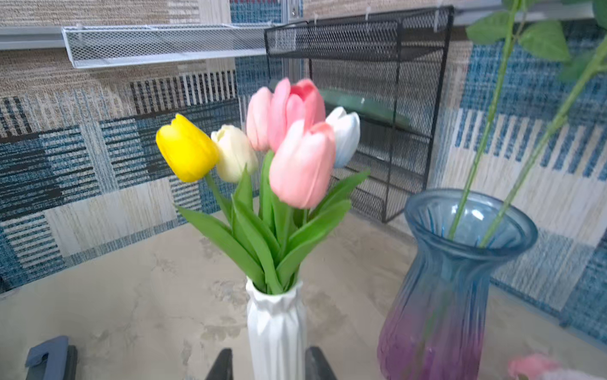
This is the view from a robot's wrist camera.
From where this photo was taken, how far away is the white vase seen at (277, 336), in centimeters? Close to 25.4 centimeters.
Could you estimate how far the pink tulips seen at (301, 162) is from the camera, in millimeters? Somewhere near 151 millimeters.
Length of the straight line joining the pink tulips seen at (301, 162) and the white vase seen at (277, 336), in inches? approx 6.8 inches
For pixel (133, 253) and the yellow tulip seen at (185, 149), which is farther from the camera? Pixel (133, 253) lies farther out.
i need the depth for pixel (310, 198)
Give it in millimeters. Estimated at 160 millimeters.
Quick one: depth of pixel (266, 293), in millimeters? I'd estimate 257 millimeters.
